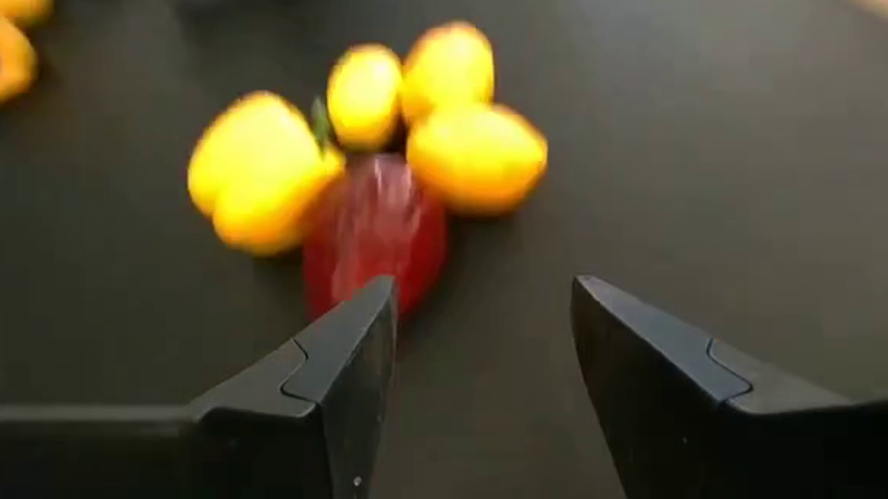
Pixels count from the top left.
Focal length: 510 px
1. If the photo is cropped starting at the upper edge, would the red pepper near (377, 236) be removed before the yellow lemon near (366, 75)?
No
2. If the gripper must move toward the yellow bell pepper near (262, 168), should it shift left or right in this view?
Left
